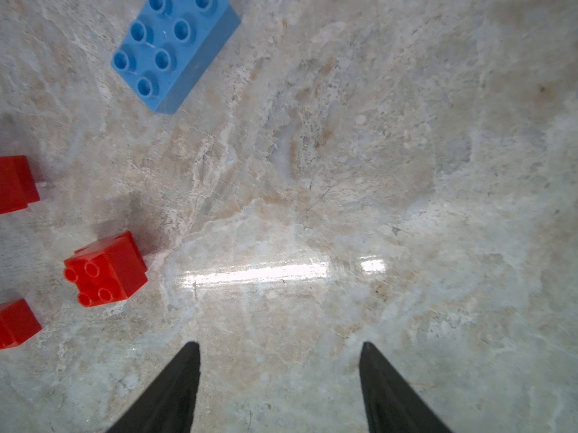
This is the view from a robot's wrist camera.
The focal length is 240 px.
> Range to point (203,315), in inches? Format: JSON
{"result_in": 7.4}
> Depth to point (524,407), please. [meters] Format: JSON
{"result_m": 0.174}
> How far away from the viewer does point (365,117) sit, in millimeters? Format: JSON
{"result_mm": 136}
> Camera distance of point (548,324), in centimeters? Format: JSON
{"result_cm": 15.5}
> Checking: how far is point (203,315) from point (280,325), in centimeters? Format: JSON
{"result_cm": 6.0}
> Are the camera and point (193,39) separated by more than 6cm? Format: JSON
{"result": true}
